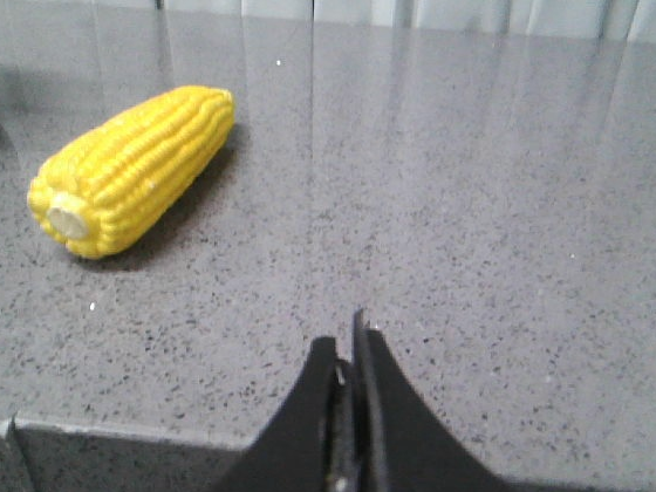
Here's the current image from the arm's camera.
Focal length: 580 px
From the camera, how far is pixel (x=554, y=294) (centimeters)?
The depth is 25.9 centimeters.
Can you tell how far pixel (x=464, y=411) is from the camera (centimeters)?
About 20.1 centimeters from the camera.
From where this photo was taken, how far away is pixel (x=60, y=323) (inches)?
I'd estimate 9.1 inches.
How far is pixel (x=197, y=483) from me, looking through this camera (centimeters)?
Maybe 19.7 centimeters.
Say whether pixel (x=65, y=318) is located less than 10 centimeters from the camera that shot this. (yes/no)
no
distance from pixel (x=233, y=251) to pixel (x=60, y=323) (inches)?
Around 3.2 inches.
